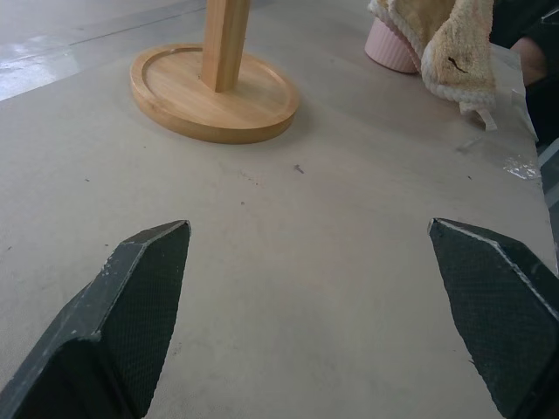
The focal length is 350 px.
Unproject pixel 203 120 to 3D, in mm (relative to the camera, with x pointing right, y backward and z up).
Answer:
(-47, -213, 56)

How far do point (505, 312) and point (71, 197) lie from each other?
0.540 feet

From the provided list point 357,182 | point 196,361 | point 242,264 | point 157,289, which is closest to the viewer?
point 157,289

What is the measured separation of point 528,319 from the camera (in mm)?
62

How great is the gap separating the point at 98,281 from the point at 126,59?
24.1 cm

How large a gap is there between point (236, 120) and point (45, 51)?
0.14 metres

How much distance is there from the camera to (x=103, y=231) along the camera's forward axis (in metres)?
0.15

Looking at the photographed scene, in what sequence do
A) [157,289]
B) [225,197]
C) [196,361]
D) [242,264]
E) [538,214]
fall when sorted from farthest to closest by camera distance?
[538,214], [225,197], [242,264], [196,361], [157,289]

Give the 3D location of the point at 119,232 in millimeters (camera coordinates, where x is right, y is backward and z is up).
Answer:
(-69, -148, -9)

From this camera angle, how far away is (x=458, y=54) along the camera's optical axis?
288 millimetres

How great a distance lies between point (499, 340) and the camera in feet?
0.23

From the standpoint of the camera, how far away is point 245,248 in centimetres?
16.1

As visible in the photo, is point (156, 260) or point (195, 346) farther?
point (195, 346)

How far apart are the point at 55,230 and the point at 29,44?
6.76 inches

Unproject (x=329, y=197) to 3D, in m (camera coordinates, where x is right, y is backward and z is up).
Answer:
(0.030, -0.206, 0.008)

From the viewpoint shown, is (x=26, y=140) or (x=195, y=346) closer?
(x=195, y=346)

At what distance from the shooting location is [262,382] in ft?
0.40

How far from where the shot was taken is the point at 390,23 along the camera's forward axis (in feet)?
1.06

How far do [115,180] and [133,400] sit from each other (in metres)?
0.13

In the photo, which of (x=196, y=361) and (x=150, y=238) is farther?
(x=196, y=361)

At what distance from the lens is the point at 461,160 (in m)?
0.29

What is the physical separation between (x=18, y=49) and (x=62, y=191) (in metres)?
0.14

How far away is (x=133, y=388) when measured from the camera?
6.5cm
